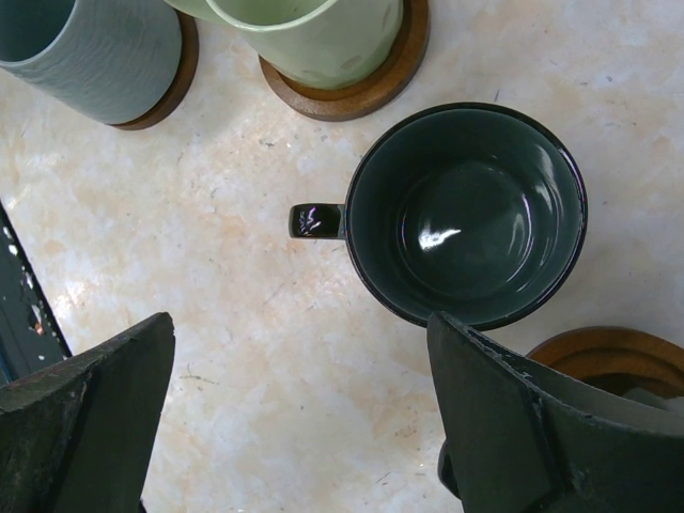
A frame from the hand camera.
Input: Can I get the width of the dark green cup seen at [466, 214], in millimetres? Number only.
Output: 90
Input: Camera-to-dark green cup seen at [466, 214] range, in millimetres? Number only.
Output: 255
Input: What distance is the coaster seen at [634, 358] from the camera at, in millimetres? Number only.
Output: 231
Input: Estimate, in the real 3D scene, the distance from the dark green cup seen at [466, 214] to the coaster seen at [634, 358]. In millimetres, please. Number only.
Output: 111
